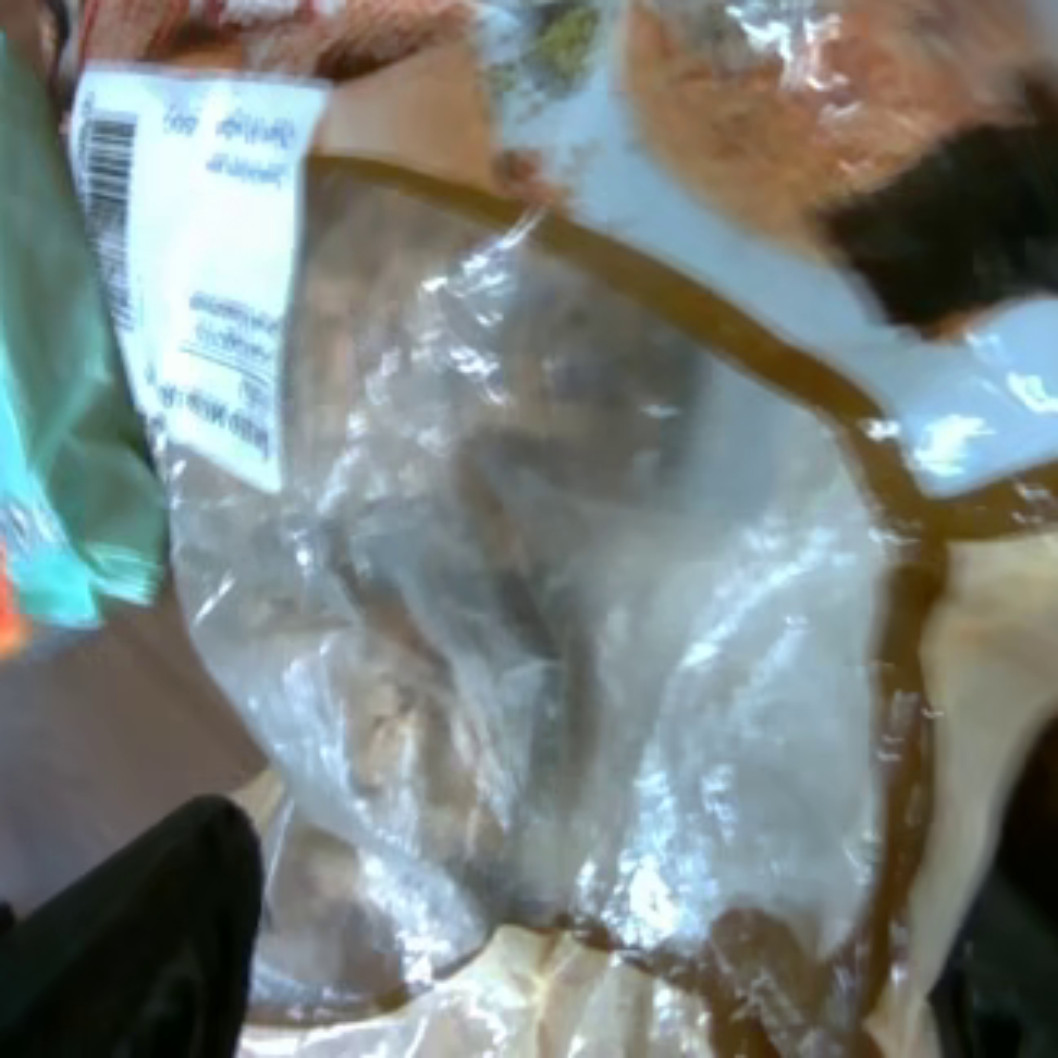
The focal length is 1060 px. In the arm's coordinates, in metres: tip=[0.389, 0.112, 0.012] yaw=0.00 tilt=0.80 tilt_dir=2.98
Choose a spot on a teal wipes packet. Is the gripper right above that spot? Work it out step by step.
Teal wipes packet: at (1, 259)
Going straight down, the gripper lands at: (685, 798)
Offset right in the picture ≈ -0.180 m
Offset up in the picture ≈ 0.037 m
Picture right, in the arm's axes = (cos(yaw), sin(yaw)) = (cos(0.00), sin(0.00)) = (1.000, 0.000)
Picture up, in the arm's axes = (-sin(yaw), cos(yaw)) = (0.000, 1.000)
Move = offset right * picture right + offset up * picture up = -0.180 * (1.000, 0.000) + 0.037 * (0.000, 1.000) = (-0.180, 0.037) m
New position = tip + move = (0.389, 0.112) + (-0.180, 0.037) = (0.209, 0.149) m
Length of the move = sqrt((-0.180)^2 + 0.037^2) = 0.184 m
Lined up (within 0.02 m)? 0.184 >= 0.02, so no
